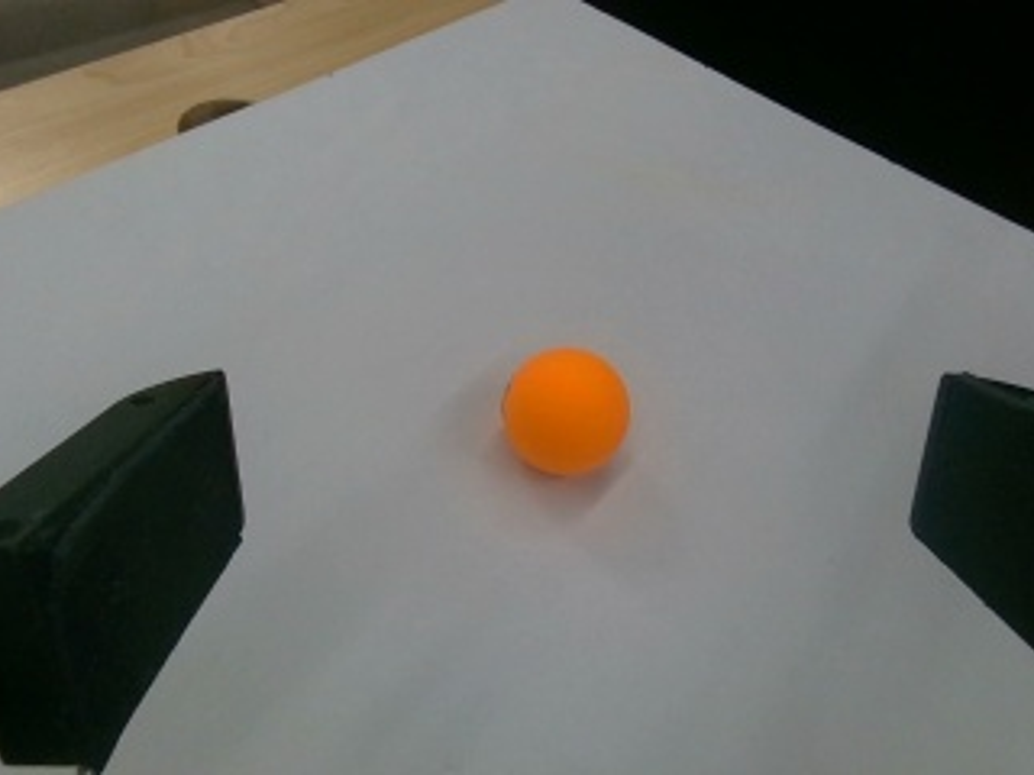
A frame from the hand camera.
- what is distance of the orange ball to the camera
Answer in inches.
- It's 8.2 in away.
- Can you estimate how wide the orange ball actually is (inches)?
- Roughly 1.5 in.
